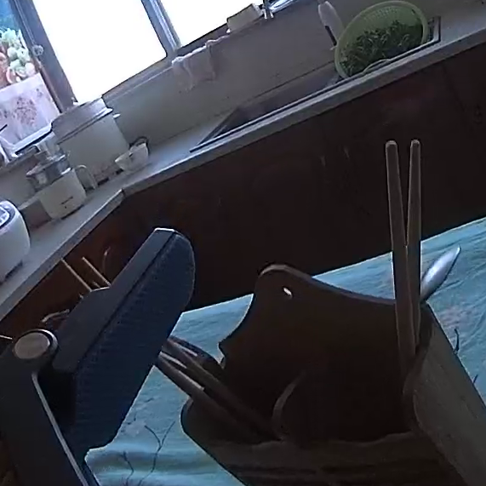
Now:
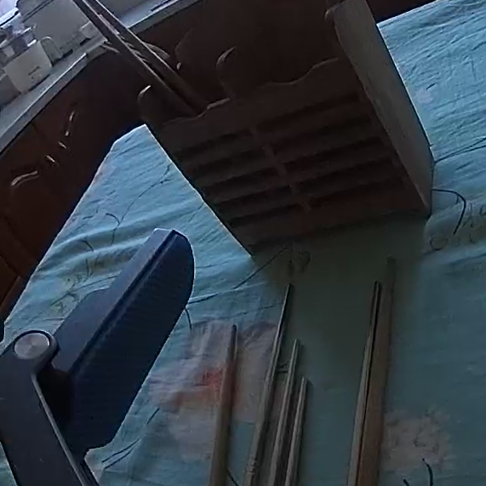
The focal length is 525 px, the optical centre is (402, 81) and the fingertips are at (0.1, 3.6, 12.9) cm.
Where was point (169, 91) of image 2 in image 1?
[217, 407]
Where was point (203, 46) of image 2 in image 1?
[255, 354]
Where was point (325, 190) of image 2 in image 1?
out of view
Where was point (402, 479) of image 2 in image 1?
out of view
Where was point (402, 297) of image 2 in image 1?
out of view
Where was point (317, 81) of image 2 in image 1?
[390, 447]
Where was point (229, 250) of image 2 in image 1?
out of view
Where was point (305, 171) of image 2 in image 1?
out of view
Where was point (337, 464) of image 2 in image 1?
out of view
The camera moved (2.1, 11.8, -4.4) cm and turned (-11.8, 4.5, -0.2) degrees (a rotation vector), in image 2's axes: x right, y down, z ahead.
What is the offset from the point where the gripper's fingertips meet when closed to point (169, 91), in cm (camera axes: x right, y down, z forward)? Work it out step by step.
Match in image 1: (217, 407)
Lens distortion: too large to triangulate
Depth by eye ≈ 29.4 cm
Right of the camera ≈ -14.0 cm
Down from the camera ≈ 0.6 cm
From the fingertips = (right, down, depth) - fingertips = (-14.0, 0.6, 29.4) - (0.1, 3.6, 12.9) = (-14.1, -3.0, 16.5) cm
Between the fingers? no
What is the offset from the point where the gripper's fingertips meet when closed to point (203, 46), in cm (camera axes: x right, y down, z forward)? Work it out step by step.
Match in image 1: (255, 354)
Lens distortion: too large to triangulate
Depth by eye ≈ 31.6 cm
Right of the camera ≈ -12.6 cm
Down from the camera ≈ -2.3 cm
From the fingertips = (right, down, depth) - fingertips = (-12.6, -2.3, 31.6) - (0.1, 3.6, 12.9) = (-12.7, -5.9, 18.7) cm
Between the fingers? no
